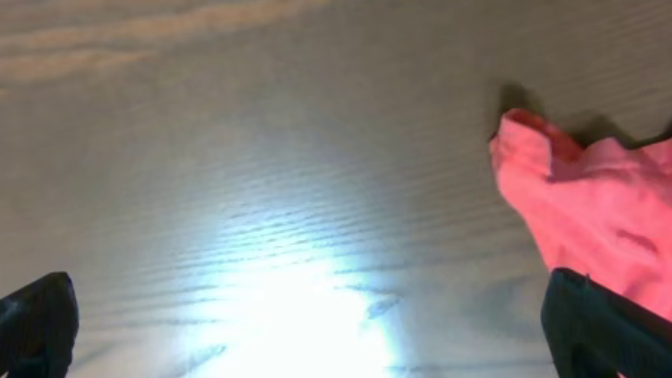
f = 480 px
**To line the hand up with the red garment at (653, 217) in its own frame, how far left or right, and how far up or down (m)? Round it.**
Move 0.18 meters to the right and 0.07 meters down.

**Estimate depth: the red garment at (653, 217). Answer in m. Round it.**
That's 0.24 meters.

